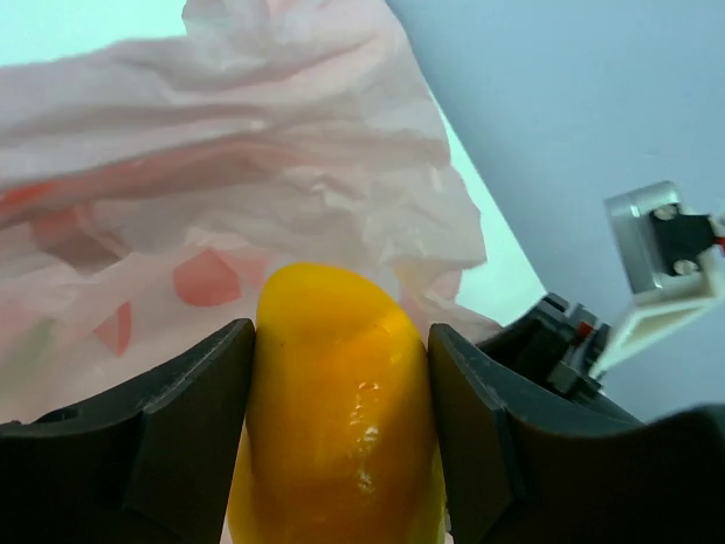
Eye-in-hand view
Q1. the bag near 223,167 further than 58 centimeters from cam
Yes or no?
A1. no

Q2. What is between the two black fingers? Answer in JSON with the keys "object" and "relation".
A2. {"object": "shiny orange-yellow rounded object", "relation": "between the two black fingers"}

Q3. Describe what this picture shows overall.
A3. Two black gripper fingers are at the bottom of the view, with a shiny orange-yellow object between them. Behind it is a pale pinkish, see-through plastic sheet or bag with some red patches, lying on a pale surface. A plain grey-blue area fills the upper right, with a metal and black piece of hardware at the right edge.

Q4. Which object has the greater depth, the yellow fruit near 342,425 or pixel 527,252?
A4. pixel 527,252

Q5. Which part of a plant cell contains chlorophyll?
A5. The chloroplasts

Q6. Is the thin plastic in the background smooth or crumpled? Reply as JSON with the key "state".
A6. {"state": "crumpled"}

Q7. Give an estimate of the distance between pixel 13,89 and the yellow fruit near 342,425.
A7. 31.1 centimeters

